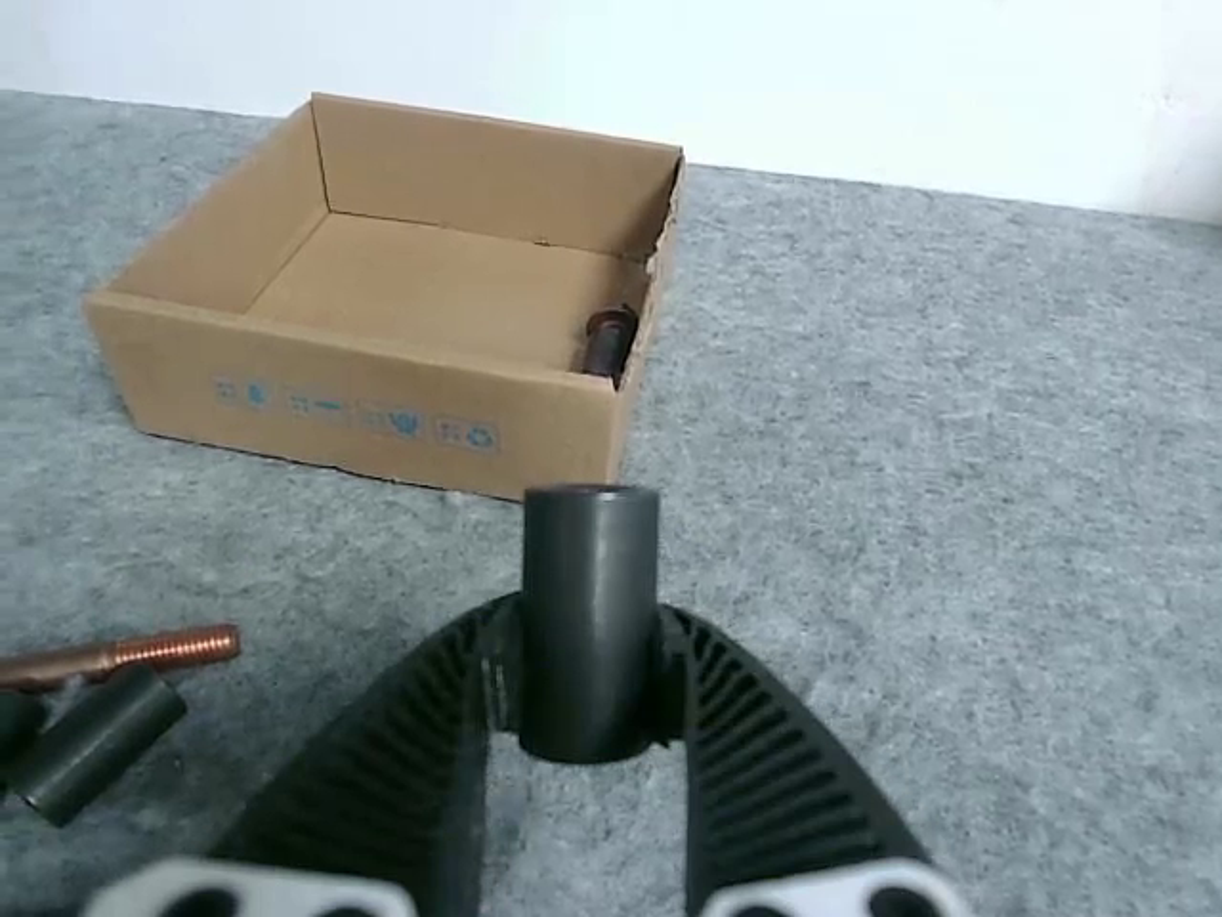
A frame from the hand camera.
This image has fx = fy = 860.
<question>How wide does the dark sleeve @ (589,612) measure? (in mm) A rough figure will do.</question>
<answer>20 millimetres</answer>
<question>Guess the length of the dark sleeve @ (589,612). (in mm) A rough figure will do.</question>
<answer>37 millimetres</answer>
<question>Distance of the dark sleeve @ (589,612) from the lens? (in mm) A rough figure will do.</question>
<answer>115 millimetres</answer>
